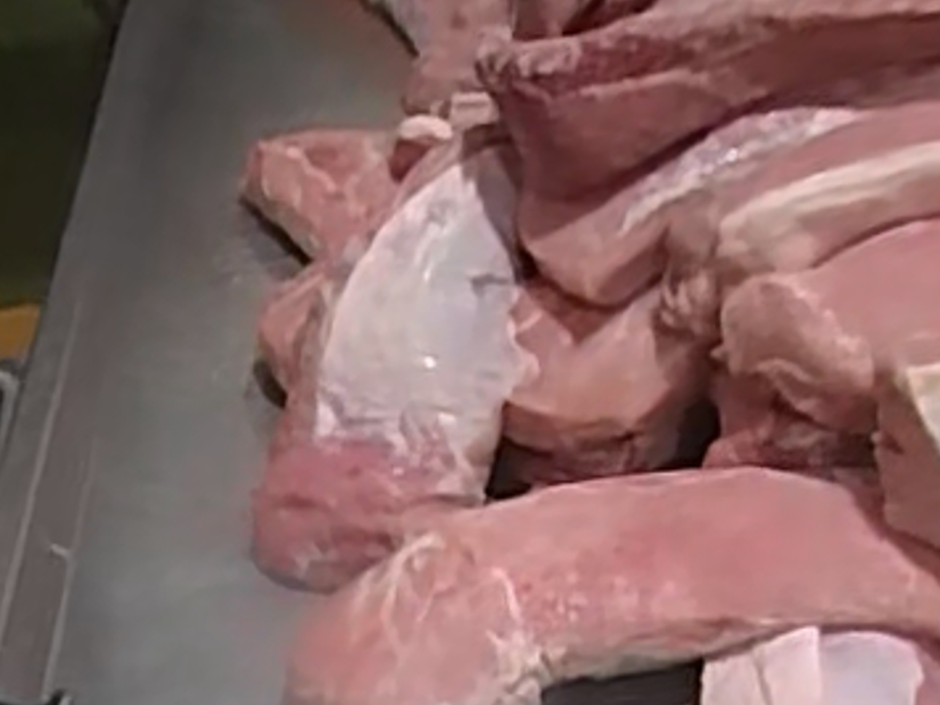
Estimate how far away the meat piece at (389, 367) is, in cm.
89.6
